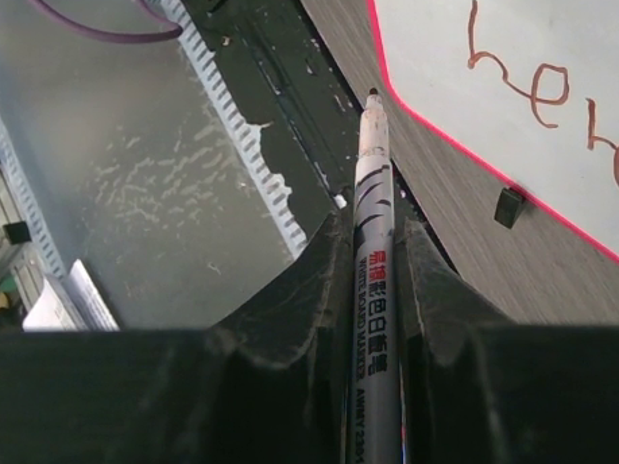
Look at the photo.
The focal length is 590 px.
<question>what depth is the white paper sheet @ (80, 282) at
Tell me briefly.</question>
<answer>Depth: 686 millimeters.</answer>
